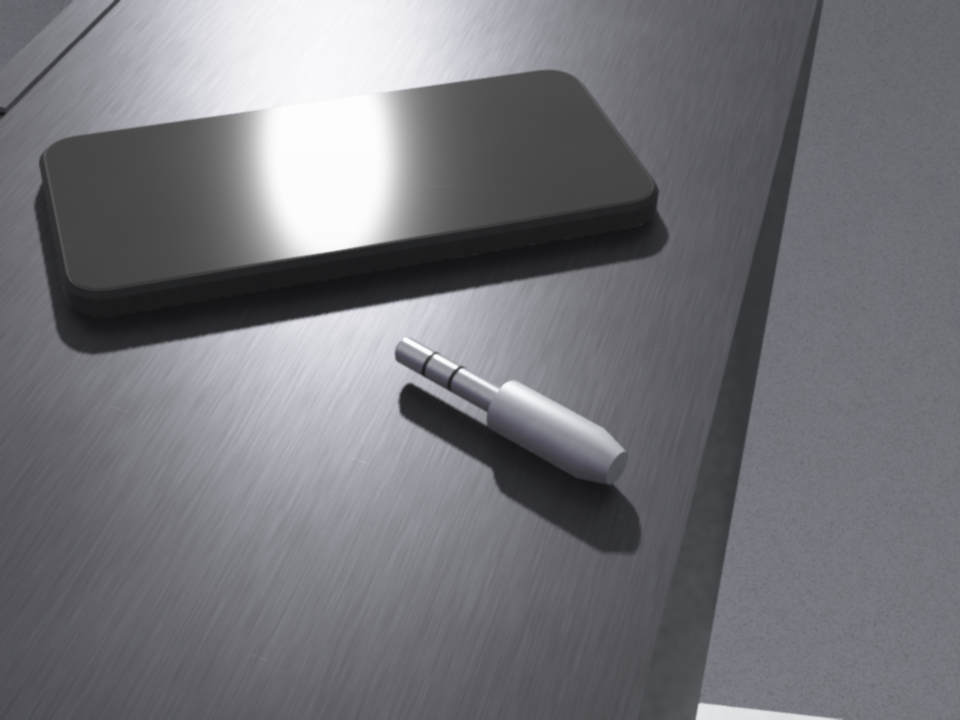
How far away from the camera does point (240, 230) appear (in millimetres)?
386

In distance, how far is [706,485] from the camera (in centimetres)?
38.8

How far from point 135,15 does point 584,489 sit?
24.6 cm

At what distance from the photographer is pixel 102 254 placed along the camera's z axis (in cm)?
37.7

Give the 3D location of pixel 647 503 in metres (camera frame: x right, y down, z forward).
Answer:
(0.035, 0.030, 0.328)

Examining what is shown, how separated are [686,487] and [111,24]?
0.256 m

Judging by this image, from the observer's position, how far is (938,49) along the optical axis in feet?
11.042

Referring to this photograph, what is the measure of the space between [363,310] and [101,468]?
0.077 meters

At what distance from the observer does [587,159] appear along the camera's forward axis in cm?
41.5

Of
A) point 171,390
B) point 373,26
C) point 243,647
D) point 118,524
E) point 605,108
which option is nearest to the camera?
point 243,647

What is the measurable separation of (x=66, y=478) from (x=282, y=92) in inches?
6.48

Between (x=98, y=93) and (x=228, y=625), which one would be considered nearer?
(x=228, y=625)

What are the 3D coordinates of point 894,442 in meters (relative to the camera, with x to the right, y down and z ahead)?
(0.636, 0.127, 2.395)

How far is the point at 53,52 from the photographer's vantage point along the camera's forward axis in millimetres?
470

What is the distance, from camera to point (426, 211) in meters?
0.395

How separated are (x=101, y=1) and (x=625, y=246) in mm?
203

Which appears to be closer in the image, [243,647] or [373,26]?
[243,647]

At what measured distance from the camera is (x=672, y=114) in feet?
1.476

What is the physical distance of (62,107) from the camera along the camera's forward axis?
0.445m

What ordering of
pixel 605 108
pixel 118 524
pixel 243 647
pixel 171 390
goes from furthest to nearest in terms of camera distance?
pixel 605 108 → pixel 171 390 → pixel 118 524 → pixel 243 647

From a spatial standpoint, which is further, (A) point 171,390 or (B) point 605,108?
(B) point 605,108

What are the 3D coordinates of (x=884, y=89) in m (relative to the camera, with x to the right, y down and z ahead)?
(0.836, -0.559, 3.228)

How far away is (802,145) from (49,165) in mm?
2772
